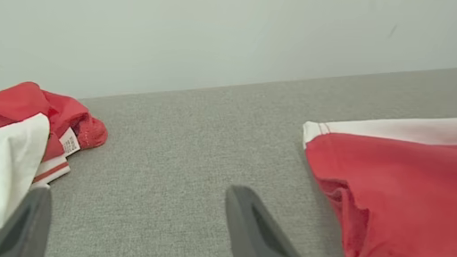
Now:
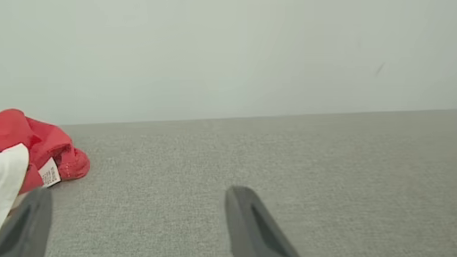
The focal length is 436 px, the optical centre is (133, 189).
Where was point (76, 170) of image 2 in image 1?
[94, 139]
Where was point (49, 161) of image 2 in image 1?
[68, 130]
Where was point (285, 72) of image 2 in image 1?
[297, 37]
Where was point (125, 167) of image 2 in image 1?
[143, 133]
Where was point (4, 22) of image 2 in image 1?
out of view
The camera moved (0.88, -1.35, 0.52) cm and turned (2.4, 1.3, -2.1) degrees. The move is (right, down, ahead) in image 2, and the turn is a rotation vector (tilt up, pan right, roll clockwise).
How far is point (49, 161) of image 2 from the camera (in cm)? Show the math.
Match in image 1: (68, 130)
Lens distortion: small
With the camera's turn undone = (68, 130) rotated by (-2.4, -1.3, 2.1) degrees = (60, 146)
Disparity in y = 146 - 161 = -15 px
Pixels from centre = 146 - 189 = -43 px
Depth = (focal length × move down - pixels from centre × move ahead) / disparity = (436 × (-1.35) - (-43) × 0.52) / (-15) = (-588.6 - (-22.36)) / (-15) = -566.24 / (-15) = 37.7 cm
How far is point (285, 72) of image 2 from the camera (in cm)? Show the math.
Match in image 1: (297, 37)
Lens distortion: small
With the camera's turn undone = (297, 37) rotated by (-2.4, -1.3, 2.1) degrees = (289, 64)
Disparity in y = 64 - 72 = -8 px, too small to triangulate
Depth by eye ≈ 60.9 cm
